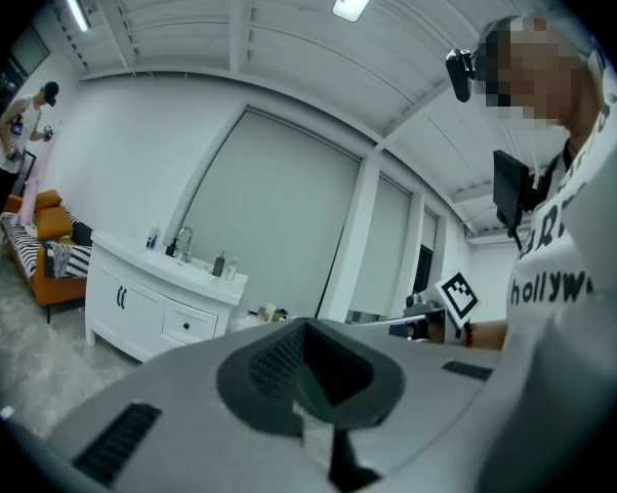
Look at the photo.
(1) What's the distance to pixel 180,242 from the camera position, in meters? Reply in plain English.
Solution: Pixel 180,242 has a depth from the camera of 1.170 meters.
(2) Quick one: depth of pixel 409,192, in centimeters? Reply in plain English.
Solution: The camera is separated from pixel 409,192 by 210.2 centimeters.
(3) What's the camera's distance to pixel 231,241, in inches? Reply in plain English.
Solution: From the viewpoint of this photo, pixel 231,241 is 52.8 inches away.
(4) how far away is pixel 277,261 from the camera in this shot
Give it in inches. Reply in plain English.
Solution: The camera sees pixel 277,261 at a depth of 58.2 inches.
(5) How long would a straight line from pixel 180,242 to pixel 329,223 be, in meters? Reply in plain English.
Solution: A string stretched from pixel 180,242 to pixel 329,223 would measure 1.490 meters.
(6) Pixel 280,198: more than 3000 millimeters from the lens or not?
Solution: No
